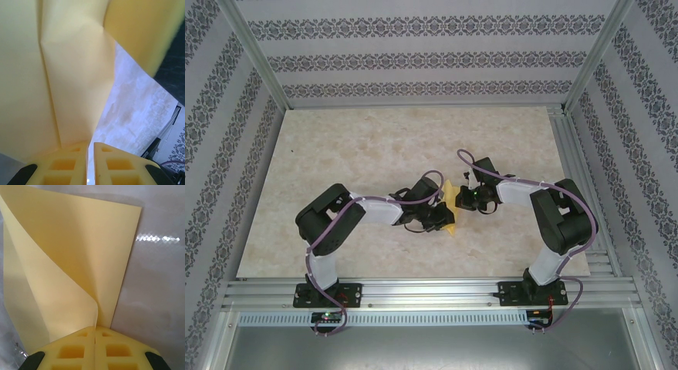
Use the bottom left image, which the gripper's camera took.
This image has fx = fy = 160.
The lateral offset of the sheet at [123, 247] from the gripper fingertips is 12 millimeters right.
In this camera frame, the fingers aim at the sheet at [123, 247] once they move up.
